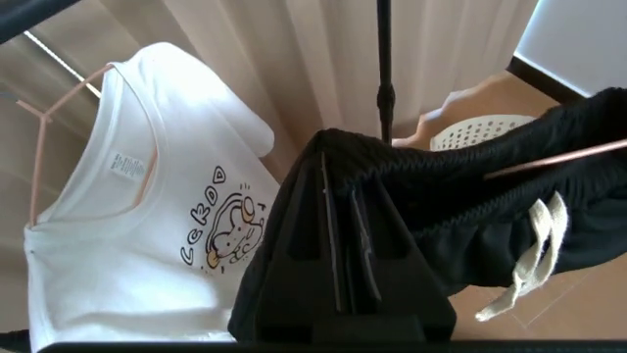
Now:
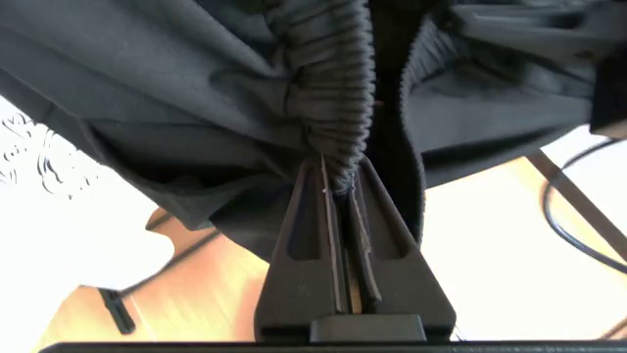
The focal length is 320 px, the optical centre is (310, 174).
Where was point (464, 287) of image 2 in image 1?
out of view
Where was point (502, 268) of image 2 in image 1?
out of view
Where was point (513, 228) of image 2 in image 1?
out of view
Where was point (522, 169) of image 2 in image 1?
out of view
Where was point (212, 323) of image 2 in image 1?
out of view
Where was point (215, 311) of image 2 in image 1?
out of view
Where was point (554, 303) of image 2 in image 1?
out of view
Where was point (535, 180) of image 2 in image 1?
out of view
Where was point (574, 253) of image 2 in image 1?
out of view
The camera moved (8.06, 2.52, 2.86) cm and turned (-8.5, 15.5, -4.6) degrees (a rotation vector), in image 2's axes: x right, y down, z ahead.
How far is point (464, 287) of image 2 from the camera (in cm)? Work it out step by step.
In image 1: out of view, so can't triangulate
Estimated depth ≈ 121.8 cm
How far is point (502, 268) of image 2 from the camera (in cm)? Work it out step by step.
In image 1: out of view, so can't triangulate
Estimated depth ≈ 126.0 cm
